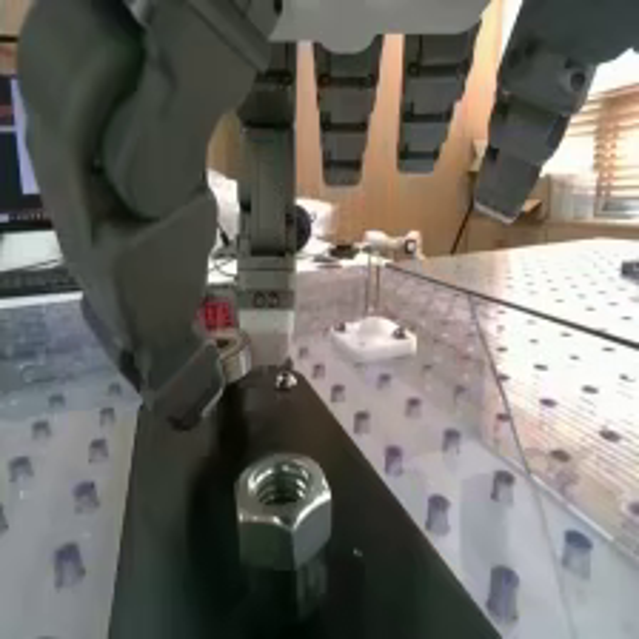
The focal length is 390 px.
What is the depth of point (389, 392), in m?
0.174
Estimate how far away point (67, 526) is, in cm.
11.2
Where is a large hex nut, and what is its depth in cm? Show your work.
Position in the image: (283, 512)
Opposite edges: (238, 512), (329, 512)
Size in pixels = 329 − 238 = 91 px
True size ≈ 1.7 cm
Depth = focal length × true size ÷ size in pixels = 390 × 1.7 ÷ 91 = 7.3 cm
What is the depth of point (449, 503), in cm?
11.3
